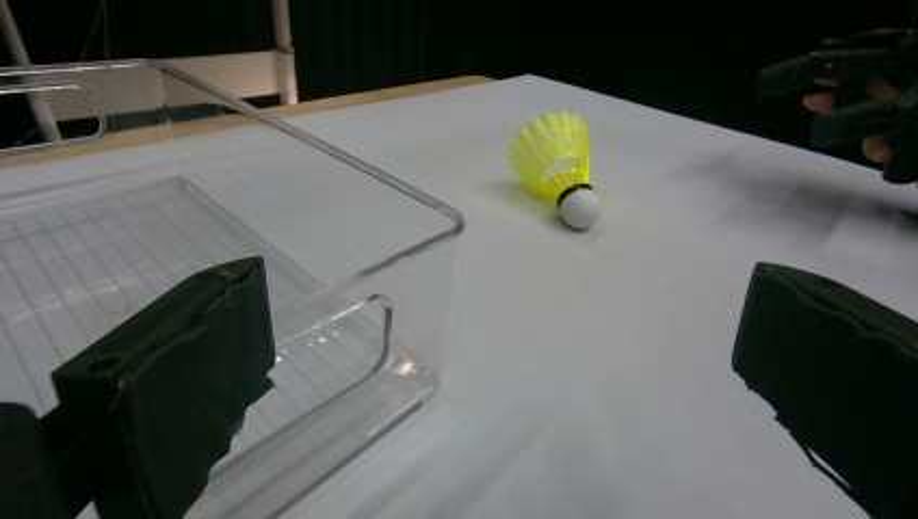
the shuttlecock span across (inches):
1.9
